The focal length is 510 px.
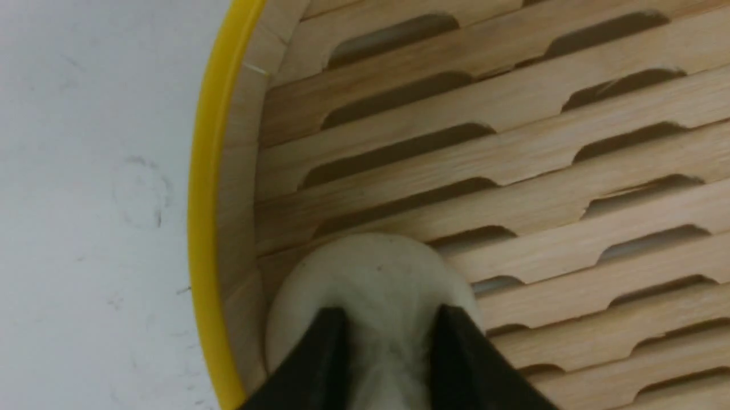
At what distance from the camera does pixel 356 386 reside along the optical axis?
0.346 ft

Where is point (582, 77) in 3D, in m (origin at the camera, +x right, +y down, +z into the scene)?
(0.054, -0.034, 0.130)

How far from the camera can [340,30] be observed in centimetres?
12.9

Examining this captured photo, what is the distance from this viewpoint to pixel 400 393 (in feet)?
0.34

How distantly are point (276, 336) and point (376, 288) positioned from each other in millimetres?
27

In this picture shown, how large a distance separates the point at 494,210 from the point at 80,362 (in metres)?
0.15

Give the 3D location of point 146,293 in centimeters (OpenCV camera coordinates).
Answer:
(-7.4, 2.8, 17.3)

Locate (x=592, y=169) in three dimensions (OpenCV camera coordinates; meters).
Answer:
(0.058, -0.011, 0.133)

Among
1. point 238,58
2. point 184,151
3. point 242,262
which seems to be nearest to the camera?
point 238,58

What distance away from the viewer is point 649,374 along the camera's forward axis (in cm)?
14.1

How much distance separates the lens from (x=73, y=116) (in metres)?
0.17

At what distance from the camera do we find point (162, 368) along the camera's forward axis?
0.579 ft

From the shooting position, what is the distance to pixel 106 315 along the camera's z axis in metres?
0.17

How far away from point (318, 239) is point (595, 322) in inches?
3.07

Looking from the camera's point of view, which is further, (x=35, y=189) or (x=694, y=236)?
(x=35, y=189)

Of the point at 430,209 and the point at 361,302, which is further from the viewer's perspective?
the point at 430,209

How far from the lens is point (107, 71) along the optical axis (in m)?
0.16

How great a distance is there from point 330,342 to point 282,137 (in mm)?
60

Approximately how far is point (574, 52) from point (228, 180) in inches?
3.56

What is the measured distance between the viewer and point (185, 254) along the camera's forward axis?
171 mm

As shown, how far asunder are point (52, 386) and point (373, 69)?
0.507 feet

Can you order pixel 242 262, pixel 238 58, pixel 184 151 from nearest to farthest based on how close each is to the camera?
pixel 238 58, pixel 242 262, pixel 184 151

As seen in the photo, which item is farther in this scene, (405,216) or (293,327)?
(405,216)
